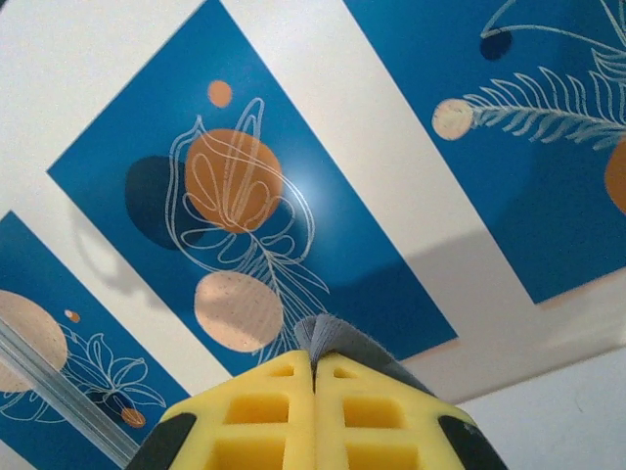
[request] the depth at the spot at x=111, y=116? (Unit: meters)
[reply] Depth: 0.578 meters.
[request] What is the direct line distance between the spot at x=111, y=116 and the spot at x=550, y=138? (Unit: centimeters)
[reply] It's about 61.3 centimeters.
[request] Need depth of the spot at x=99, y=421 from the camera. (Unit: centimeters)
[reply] The depth is 87.3 centimeters.
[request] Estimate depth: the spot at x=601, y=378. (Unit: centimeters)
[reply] Close to 55.1 centimeters.
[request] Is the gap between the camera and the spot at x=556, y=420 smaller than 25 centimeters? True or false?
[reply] False.
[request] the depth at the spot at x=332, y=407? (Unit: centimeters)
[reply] Estimated at 6.7 centimeters.
